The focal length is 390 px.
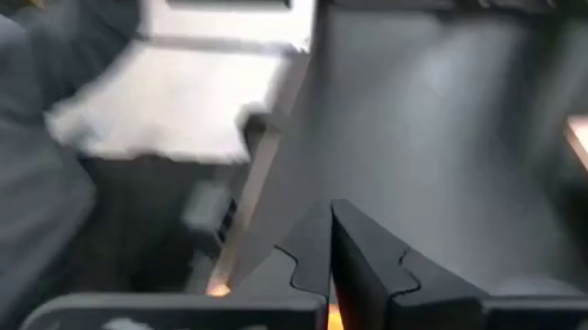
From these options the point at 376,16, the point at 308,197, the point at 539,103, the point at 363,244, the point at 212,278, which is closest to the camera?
the point at 363,244

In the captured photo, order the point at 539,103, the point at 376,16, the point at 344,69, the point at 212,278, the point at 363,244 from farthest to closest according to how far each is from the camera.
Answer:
the point at 376,16 → the point at 344,69 → the point at 539,103 → the point at 212,278 → the point at 363,244

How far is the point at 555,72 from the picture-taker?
465 mm

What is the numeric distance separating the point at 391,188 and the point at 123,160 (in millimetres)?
563

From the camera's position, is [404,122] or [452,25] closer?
[404,122]

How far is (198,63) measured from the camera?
80.64 inches

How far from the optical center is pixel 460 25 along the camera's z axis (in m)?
0.55

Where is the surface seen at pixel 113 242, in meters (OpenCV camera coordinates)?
(-0.293, 0.126, 0.625)

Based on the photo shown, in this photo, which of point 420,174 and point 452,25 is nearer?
point 420,174

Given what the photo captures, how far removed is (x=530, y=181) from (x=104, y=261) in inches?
23.24

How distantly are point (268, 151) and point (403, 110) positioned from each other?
0.542 ft

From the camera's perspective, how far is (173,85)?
194.0 centimetres

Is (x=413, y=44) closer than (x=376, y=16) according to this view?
Yes

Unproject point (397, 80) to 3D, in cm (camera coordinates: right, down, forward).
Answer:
(13.1, -10.7, 48.4)

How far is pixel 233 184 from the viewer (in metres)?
0.38

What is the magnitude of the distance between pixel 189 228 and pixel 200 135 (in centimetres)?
142.6

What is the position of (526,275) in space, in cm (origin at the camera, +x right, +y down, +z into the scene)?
(18.8, 8.9, 31.4)

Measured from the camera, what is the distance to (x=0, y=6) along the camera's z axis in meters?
2.04

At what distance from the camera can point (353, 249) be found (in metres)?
0.08

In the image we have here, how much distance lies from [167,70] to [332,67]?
1728 millimetres

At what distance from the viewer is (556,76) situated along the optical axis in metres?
0.46

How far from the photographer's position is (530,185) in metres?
0.37

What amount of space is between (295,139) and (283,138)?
1.4 centimetres
